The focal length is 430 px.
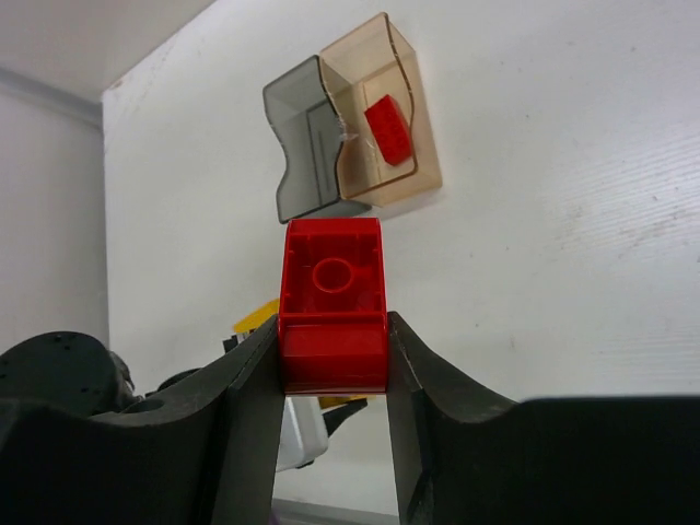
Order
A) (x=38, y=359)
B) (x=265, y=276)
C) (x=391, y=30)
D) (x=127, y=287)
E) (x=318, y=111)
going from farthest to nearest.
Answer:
1. (x=127, y=287)
2. (x=265, y=276)
3. (x=318, y=111)
4. (x=391, y=30)
5. (x=38, y=359)

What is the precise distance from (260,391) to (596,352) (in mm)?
318

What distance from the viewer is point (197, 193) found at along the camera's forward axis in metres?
0.632

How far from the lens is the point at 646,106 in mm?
326

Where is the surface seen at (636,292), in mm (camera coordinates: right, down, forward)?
(214, 20, 322)

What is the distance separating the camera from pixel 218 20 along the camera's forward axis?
632 millimetres

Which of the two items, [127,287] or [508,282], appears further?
[127,287]

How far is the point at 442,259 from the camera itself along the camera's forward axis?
0.412m

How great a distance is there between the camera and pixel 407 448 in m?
0.085

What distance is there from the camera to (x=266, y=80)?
1.854 ft

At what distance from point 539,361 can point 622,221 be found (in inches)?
5.05

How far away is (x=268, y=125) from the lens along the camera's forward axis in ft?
1.830

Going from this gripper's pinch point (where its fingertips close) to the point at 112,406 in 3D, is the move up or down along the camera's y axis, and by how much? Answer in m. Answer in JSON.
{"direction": "down", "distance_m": 0.045}

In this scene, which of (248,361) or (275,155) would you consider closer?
(248,361)

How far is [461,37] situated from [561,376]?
0.325 m

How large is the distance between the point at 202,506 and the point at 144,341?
2.273ft

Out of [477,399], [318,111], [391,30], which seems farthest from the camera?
[318,111]

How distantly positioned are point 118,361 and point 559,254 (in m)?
0.324

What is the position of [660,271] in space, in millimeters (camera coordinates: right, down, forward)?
(227, 4, 314)

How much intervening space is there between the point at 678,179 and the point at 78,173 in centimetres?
95.7

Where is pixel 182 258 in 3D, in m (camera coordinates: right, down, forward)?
(-0.253, -0.011, 0.642)

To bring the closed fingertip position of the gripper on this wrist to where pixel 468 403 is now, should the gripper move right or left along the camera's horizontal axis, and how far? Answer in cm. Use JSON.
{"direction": "right", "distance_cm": 2.5}

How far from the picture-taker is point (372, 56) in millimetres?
440

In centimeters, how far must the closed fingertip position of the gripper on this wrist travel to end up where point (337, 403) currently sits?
19.3

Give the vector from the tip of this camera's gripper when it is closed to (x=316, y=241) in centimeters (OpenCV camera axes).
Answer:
(-0.7, -2.7, -0.3)

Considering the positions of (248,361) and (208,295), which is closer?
(248,361)

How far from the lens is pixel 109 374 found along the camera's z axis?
198mm
